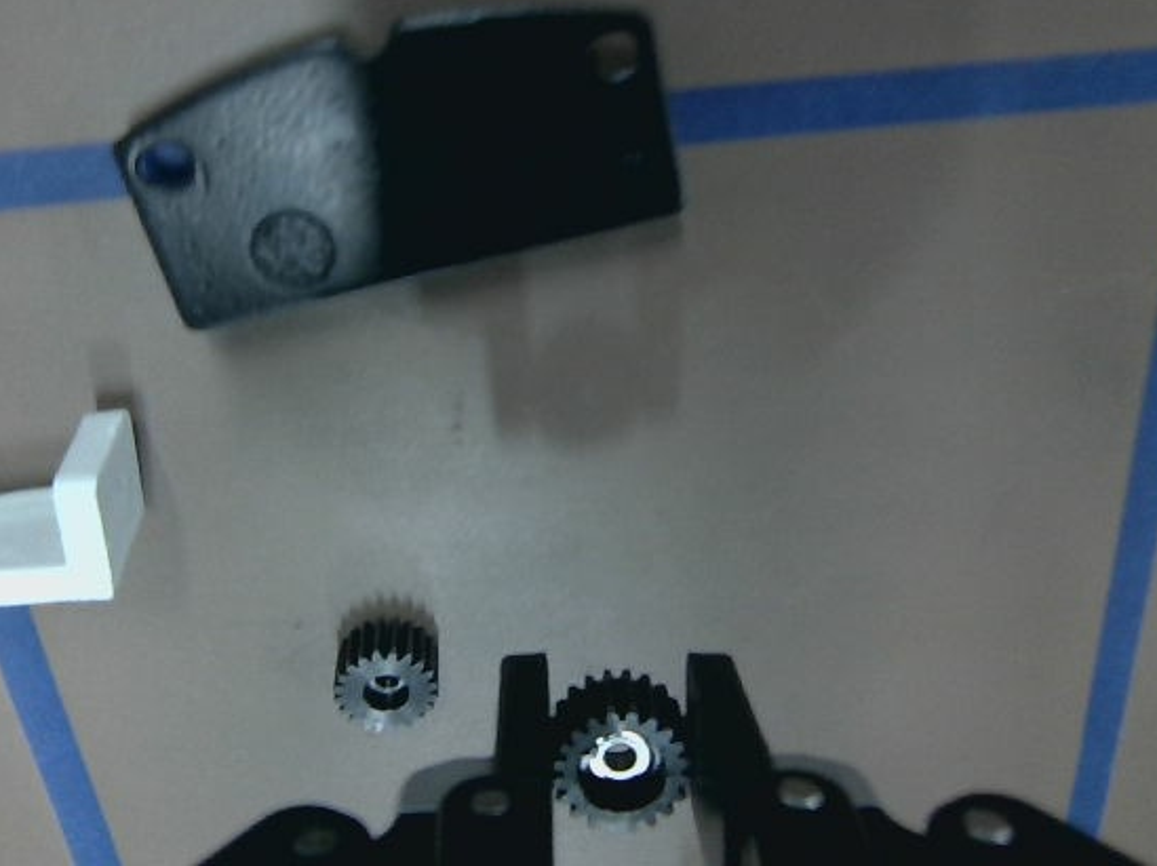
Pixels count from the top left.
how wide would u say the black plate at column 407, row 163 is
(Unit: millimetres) 37 millimetres.
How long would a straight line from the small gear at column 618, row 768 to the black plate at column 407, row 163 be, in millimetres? 103 millimetres.
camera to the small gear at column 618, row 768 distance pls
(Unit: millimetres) 156 millimetres.
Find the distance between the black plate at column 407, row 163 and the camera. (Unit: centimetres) 15.7 centimetres.
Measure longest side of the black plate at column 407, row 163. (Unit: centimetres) 8.7 centimetres.
